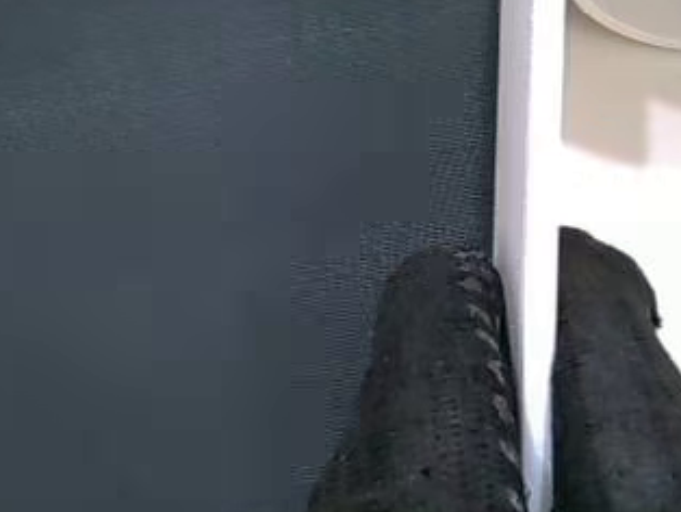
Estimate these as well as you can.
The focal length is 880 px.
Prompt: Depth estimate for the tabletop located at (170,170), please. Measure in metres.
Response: 0.154 m.

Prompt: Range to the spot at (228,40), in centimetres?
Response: 15.5 cm.

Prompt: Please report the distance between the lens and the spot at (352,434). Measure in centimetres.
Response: 6.8 cm.

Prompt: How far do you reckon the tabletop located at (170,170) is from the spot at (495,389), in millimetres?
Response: 98 mm.

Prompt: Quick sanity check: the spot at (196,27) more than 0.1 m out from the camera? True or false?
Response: True.

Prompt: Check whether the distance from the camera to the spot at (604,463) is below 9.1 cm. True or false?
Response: True.

